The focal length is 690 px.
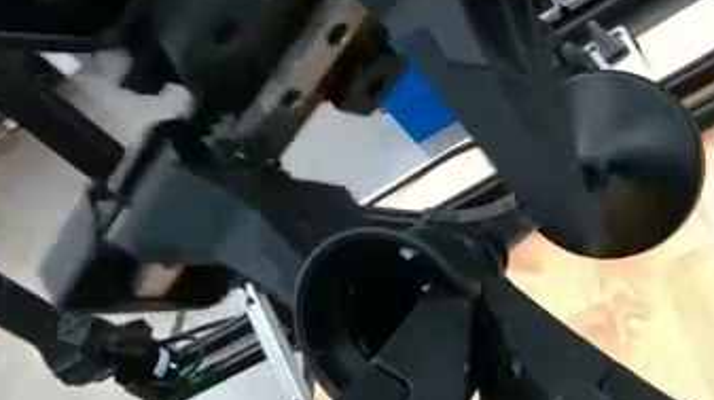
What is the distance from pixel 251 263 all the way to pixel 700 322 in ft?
1.463

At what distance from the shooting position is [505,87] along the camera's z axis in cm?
12.8

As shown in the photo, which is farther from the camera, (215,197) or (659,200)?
(215,197)

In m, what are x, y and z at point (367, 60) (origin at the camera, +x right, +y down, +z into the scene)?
(0.003, -0.036, 0.178)

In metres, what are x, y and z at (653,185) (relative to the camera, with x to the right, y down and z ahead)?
(0.060, -0.003, 0.134)

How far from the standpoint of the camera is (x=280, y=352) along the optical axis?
759mm

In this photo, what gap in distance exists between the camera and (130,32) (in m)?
0.159

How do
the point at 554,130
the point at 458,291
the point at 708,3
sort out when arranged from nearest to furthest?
the point at 458,291 → the point at 554,130 → the point at 708,3

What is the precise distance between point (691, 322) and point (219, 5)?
47.2 centimetres

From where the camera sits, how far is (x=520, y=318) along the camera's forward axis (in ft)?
0.279

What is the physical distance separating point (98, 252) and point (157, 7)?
0.223 ft

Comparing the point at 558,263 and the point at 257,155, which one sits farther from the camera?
the point at 558,263

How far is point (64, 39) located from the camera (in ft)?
0.488

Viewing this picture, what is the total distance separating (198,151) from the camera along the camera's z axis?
6.91 inches

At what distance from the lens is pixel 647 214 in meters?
0.134

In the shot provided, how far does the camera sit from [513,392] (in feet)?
0.247

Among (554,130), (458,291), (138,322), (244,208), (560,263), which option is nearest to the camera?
(458,291)

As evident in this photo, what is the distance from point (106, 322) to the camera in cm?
86.3

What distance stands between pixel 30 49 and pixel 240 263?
2.51 inches

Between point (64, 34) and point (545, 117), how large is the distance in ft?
0.333

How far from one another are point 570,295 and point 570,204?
0.510 metres

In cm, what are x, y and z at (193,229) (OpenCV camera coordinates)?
(-3.9, 0.7, 16.9)

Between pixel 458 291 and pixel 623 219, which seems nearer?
pixel 458 291
